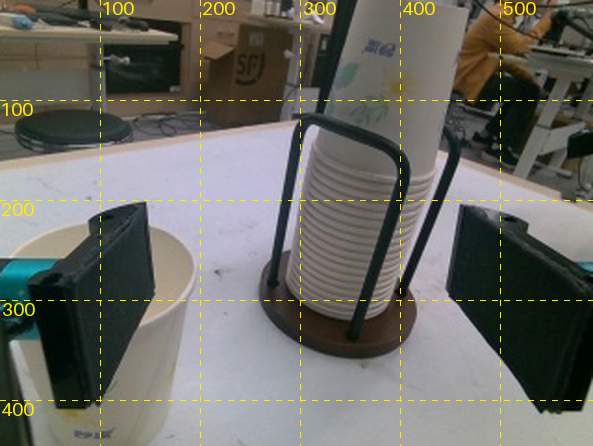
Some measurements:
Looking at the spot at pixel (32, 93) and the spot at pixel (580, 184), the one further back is the spot at pixel (580, 184).
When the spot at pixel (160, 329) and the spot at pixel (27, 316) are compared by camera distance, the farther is the spot at pixel (160, 329).
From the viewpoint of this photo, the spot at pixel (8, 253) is 26.5 cm away.
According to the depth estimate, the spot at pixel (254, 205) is 39.7 cm from the camera.
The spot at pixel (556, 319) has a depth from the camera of 7.4 cm.
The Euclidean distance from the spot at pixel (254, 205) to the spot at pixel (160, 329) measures 27.1 cm.
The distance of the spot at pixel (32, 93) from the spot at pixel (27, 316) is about 196.4 cm.
